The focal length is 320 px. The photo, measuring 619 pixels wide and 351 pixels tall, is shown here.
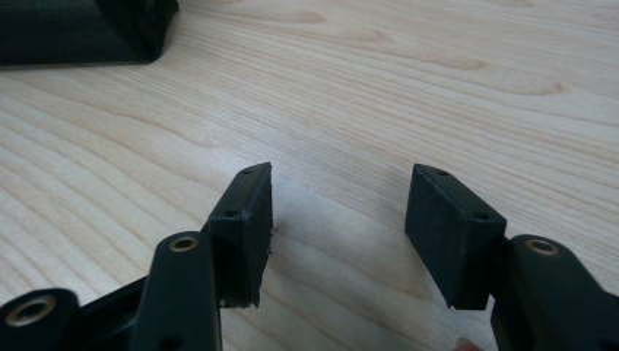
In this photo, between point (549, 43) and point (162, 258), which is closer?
point (162, 258)

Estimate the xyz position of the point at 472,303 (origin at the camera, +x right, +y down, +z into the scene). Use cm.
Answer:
(3.7, 2.9, 7.1)

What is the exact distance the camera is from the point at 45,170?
0.416ft

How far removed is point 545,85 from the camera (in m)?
0.138

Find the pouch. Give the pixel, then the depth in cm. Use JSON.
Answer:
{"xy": [79, 28], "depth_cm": 14.1}

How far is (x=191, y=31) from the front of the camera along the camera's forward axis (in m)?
0.169

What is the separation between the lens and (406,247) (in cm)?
10.5

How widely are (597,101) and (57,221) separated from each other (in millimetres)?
218

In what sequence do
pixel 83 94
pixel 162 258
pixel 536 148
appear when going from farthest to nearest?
pixel 83 94 → pixel 536 148 → pixel 162 258

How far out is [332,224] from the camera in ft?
0.361

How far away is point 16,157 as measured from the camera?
0.131m

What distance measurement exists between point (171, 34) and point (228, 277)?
14.9cm

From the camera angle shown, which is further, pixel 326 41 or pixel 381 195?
pixel 326 41

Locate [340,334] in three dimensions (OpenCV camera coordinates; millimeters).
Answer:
(9, 47, 93)

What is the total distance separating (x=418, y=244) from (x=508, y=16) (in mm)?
141

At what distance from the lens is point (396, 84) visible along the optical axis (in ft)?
0.467

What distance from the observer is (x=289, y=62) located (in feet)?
0.502

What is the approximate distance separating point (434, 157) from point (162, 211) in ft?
0.340
